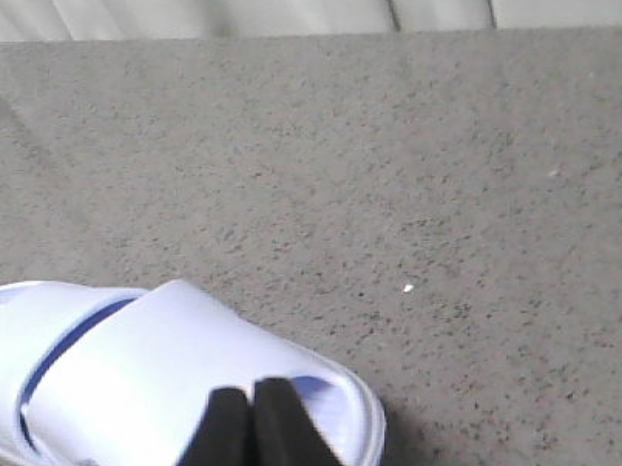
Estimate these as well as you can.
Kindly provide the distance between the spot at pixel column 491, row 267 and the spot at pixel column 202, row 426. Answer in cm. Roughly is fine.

Looks like 30 cm.

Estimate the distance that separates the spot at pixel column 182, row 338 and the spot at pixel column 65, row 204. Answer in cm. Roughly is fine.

Around 31 cm.

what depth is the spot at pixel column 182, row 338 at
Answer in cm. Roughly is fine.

Roughly 29 cm.

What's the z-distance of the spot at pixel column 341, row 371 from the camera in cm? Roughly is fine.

Approximately 29 cm.

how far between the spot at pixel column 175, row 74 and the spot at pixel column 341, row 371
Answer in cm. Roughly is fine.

Looks like 43 cm.

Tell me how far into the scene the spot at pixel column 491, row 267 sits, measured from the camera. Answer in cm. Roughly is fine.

I'd estimate 38 cm.

